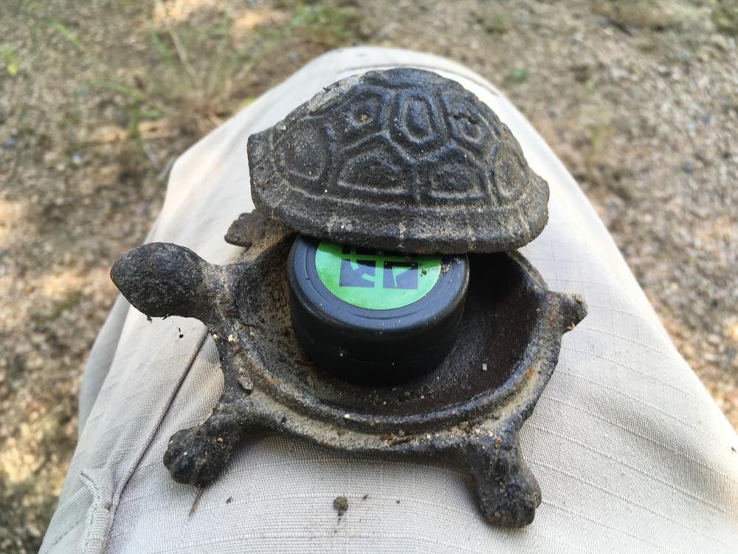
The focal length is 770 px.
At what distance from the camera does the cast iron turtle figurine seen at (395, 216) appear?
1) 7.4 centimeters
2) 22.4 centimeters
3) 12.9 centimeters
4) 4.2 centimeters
2) 22.4 centimeters
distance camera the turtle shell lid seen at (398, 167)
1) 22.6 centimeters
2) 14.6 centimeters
1) 22.6 centimeters
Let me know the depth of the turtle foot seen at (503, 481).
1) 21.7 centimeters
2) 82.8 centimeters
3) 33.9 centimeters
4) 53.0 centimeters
1) 21.7 centimeters
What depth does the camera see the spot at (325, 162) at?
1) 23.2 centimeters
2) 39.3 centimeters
1) 23.2 centimeters
